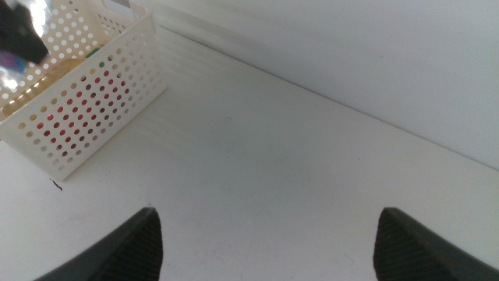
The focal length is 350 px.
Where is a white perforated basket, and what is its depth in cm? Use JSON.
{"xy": [59, 128], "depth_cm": 44.8}
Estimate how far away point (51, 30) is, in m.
0.559
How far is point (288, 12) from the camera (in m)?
0.492
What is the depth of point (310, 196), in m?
0.460
